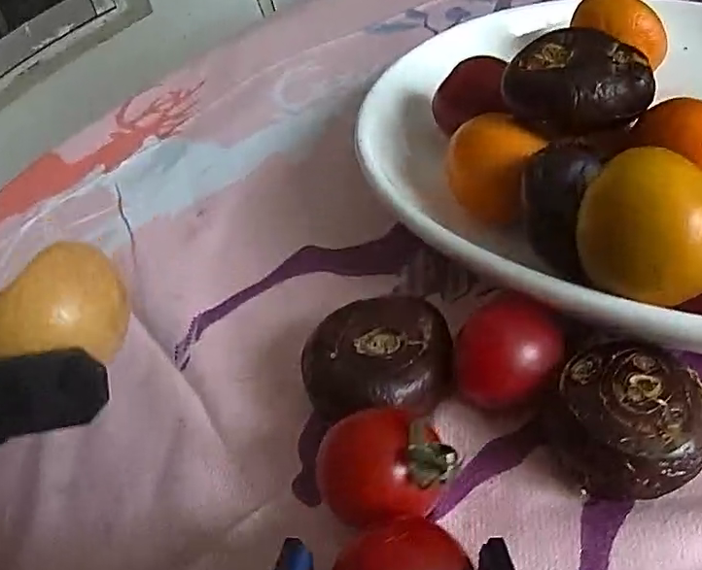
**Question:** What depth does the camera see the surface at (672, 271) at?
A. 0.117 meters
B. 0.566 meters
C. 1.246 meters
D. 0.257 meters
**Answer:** A.

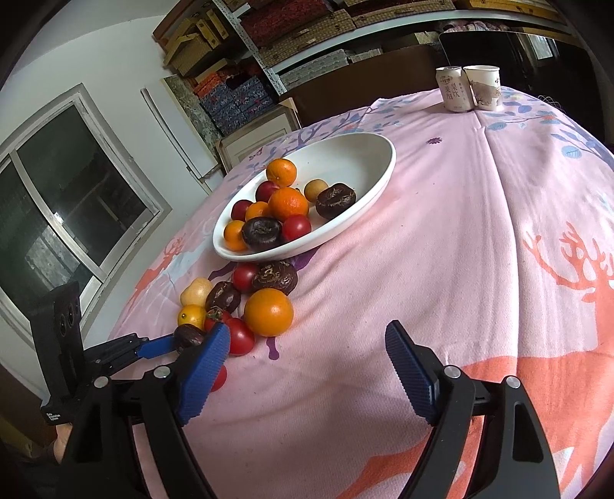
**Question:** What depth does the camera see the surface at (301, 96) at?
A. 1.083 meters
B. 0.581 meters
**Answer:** A.

